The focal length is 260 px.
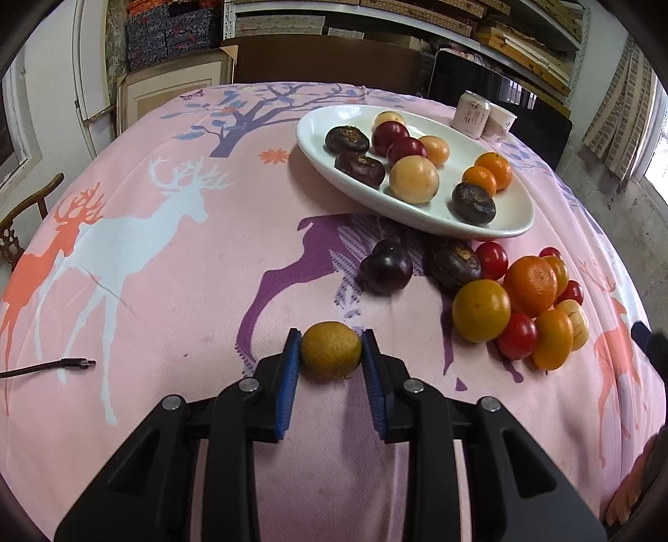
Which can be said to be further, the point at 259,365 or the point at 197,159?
the point at 197,159

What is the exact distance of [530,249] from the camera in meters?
0.204

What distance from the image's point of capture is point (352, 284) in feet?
0.508

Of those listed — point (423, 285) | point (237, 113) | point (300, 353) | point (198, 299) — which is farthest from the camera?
point (237, 113)

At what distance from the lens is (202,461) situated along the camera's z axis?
3.28 inches

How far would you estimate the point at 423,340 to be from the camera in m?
0.137

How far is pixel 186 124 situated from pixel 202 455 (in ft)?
1.307

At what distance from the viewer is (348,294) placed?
0.491 ft

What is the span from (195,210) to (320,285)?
0.118m

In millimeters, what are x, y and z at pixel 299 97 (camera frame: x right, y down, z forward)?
(-57, -325, 386)

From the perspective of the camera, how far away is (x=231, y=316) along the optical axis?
131 mm

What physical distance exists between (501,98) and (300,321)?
300.3 cm

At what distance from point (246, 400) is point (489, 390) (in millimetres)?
132

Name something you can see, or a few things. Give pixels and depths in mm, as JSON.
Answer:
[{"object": "white oval plate", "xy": [505, 221], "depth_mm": 199}, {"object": "big yellow-orange fruit", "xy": [481, 311], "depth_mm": 119}, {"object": "drink can", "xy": [472, 115], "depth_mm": 360}, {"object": "dark plum", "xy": [386, 267], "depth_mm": 140}, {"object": "paper cup", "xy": [501, 123], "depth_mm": 361}, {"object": "small yellow-brown fruit", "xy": [331, 350], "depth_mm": 105}]

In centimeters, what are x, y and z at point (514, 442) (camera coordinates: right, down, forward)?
(5.0, 4.6, 4.5)

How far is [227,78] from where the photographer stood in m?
0.792

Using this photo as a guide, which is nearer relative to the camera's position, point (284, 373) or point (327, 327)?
point (284, 373)

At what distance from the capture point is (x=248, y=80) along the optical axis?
33.02 inches
